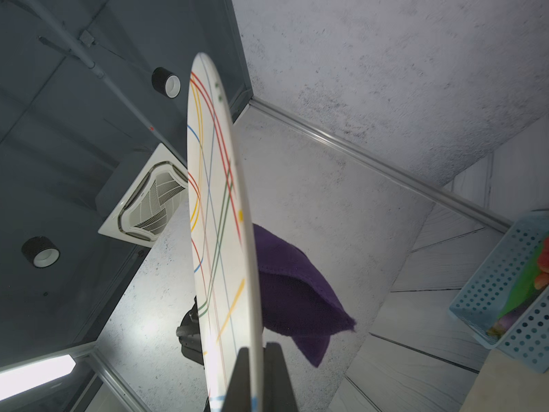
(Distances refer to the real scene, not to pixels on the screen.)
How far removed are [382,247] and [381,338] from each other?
8.77 inches

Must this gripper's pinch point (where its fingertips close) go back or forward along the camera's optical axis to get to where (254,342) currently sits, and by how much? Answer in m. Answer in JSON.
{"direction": "back", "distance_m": 0.018}

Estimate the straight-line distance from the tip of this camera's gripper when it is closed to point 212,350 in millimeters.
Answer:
98

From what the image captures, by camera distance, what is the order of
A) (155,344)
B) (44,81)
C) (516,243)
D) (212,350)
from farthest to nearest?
(44,81) > (155,344) > (516,243) > (212,350)

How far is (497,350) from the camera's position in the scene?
17.92 inches

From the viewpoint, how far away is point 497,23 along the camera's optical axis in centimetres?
37.7

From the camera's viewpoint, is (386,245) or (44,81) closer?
(386,245)

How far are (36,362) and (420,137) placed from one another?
1076 mm

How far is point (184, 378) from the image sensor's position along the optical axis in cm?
61.2

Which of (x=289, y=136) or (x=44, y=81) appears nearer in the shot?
(x=289, y=136)

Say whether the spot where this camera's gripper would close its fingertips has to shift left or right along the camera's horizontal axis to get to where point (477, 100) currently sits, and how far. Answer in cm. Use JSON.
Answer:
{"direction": "right", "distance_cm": 37.3}

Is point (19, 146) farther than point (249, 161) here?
Yes

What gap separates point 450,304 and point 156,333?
0.803 meters

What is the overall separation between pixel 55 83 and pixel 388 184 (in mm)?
1944

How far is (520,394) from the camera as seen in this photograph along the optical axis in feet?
1.478

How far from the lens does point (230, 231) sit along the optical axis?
10.5cm

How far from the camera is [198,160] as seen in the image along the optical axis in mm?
173

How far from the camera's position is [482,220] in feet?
2.188

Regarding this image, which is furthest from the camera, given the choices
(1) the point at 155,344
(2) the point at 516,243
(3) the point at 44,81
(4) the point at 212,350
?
(3) the point at 44,81

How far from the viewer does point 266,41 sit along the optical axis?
605 millimetres

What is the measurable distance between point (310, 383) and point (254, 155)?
0.634 meters

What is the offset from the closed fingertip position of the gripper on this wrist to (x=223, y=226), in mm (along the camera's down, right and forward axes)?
(-45, -18, 27)

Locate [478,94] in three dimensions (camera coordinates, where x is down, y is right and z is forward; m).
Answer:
(-0.184, 0.358, 0.461)

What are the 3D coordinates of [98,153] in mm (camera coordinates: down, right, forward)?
(-388, -1402, 1717)

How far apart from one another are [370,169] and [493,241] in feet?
1.138

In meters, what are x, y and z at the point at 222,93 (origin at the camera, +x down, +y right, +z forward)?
(-0.044, -0.022, 0.097)

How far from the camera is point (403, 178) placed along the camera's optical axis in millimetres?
708
